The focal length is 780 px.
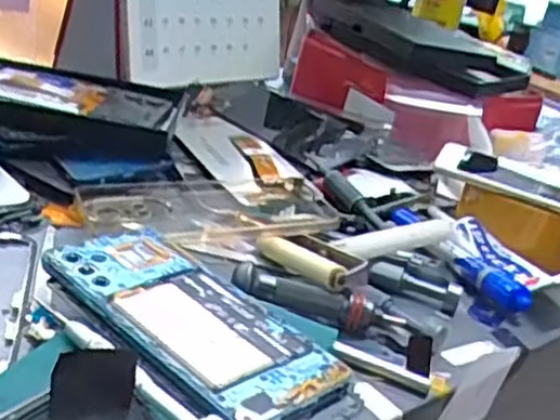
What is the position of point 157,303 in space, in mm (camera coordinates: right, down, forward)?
(-59, 45, 371)

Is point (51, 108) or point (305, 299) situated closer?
point (305, 299)

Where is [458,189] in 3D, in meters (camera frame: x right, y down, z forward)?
(0.151, -0.017, 0.666)

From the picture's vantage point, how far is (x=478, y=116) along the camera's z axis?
70.5 cm

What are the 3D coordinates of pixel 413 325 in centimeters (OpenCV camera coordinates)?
(7.6, 6.6, 44.5)

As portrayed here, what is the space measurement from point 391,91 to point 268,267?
0.910 ft

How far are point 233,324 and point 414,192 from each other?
32.3 cm

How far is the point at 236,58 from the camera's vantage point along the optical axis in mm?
767

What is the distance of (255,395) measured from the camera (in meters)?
0.325

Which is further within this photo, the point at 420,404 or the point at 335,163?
the point at 335,163

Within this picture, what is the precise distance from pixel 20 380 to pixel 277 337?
0.386 feet

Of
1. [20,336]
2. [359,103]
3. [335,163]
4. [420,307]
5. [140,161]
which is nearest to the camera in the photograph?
[20,336]

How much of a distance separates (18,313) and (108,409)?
7.80 inches

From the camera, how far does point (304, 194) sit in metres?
0.567

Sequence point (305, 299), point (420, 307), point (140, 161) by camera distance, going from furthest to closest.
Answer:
point (140, 161) > point (420, 307) > point (305, 299)

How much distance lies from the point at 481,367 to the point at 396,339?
0.159 ft

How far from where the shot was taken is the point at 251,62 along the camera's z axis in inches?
30.88

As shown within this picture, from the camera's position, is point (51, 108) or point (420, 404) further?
point (51, 108)

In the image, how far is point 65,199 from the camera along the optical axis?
1.654 ft

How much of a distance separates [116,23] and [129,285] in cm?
34.2

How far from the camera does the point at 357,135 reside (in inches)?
27.01

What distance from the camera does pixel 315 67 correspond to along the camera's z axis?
0.838 metres

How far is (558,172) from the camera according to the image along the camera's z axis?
2.308ft
